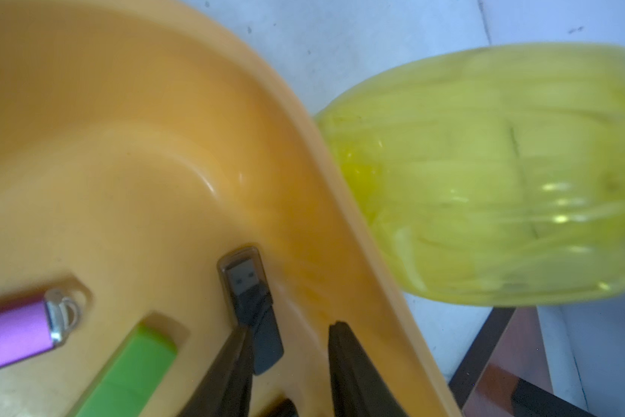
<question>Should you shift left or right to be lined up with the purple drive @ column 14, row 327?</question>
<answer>Left for the purple drive @ column 14, row 327.</answer>
